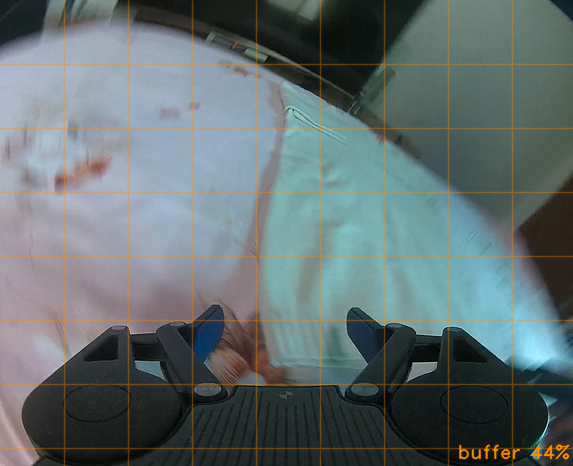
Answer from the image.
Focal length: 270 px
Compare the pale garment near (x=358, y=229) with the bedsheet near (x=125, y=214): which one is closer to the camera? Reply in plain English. The bedsheet, by the look of it.
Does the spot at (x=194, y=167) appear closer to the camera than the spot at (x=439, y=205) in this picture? Yes.
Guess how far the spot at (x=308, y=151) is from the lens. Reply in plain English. Around 0.348m.
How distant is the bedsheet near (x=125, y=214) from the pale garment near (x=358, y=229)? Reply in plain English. Around 0.230m, point to point.
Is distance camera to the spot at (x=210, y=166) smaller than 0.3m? Yes.
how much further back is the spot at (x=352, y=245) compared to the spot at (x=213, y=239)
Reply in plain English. 0.075m behind.
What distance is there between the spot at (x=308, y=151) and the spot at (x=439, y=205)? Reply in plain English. Looks like 0.418m.
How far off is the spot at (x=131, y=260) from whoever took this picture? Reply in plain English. Around 0.147m.
